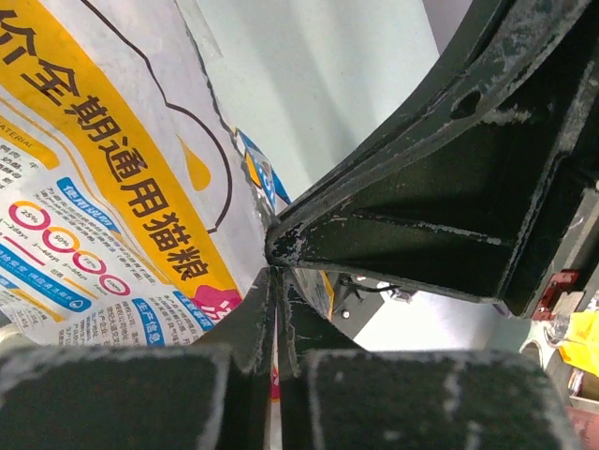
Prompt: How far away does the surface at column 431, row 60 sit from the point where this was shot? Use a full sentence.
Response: The distance between the lens and the surface at column 431, row 60 is 638 millimetres.

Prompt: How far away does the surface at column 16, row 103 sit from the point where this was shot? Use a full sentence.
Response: The distance between the lens and the surface at column 16, row 103 is 140 millimetres.

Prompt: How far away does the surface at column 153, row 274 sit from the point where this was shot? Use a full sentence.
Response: The distance between the lens and the surface at column 153, row 274 is 196 millimetres.

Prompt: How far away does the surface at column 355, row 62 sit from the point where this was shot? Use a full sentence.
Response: The distance between the lens and the surface at column 355, row 62 is 535 millimetres.

